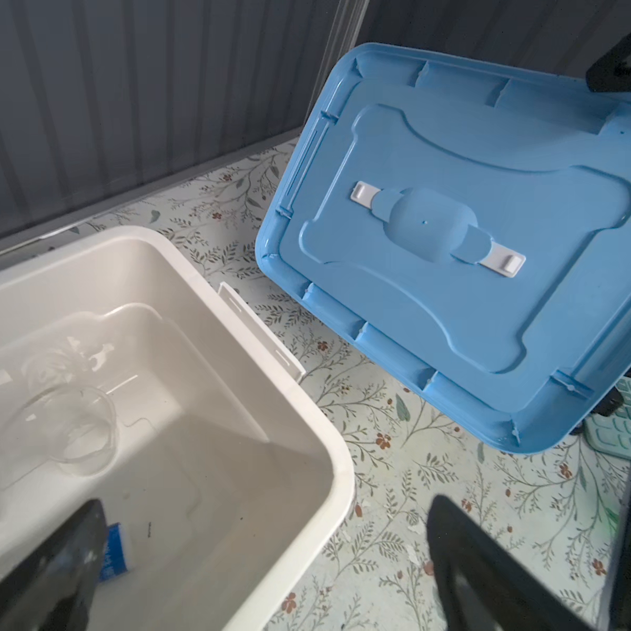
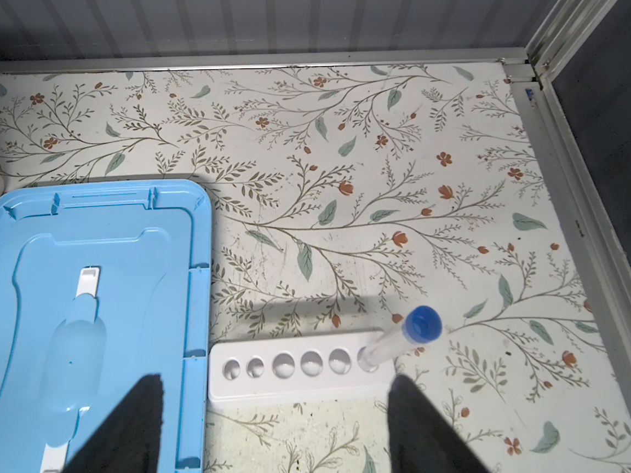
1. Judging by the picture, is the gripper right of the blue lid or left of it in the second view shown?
right
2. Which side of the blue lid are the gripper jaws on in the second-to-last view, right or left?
left
